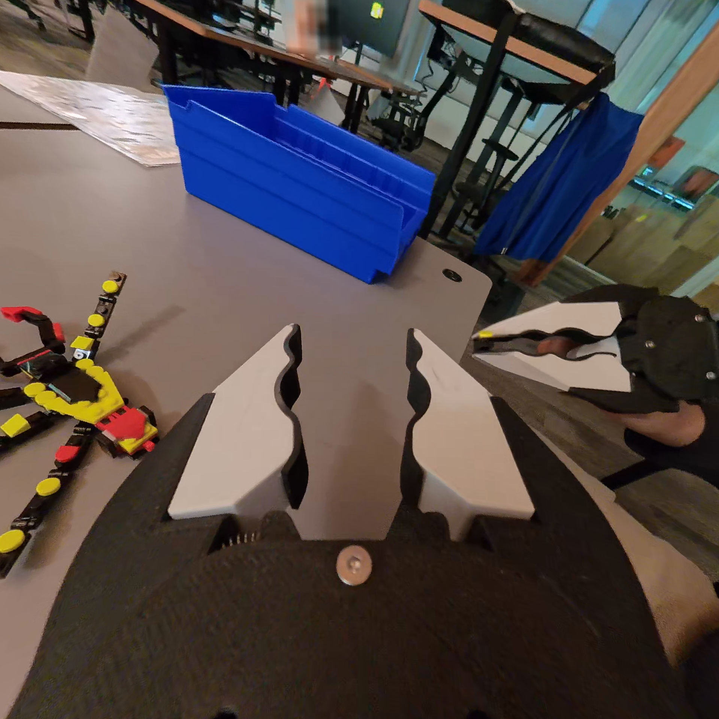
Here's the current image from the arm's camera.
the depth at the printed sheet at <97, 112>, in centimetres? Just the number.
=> 45.2
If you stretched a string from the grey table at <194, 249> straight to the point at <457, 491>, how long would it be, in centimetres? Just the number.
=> 34.5
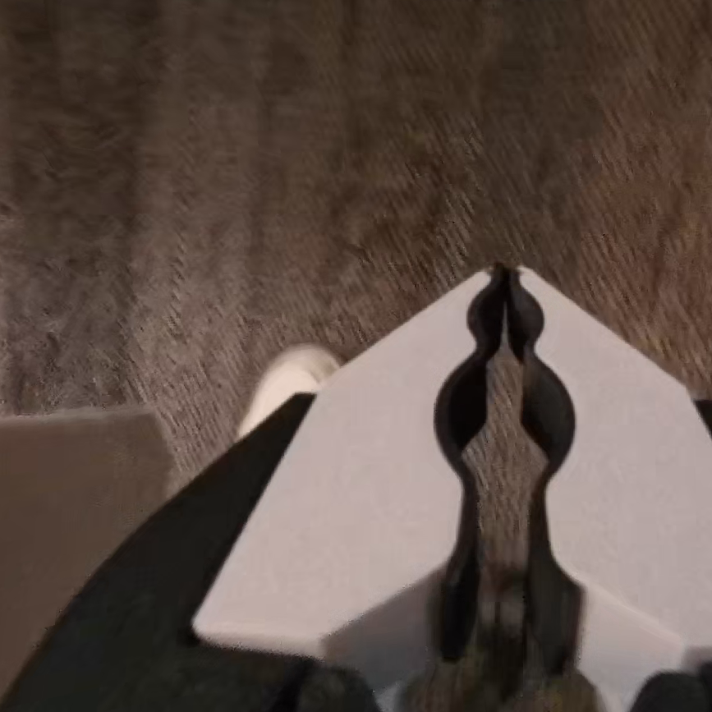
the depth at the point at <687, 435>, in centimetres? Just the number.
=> 8.1
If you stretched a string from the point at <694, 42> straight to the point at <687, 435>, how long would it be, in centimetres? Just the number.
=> 39.9
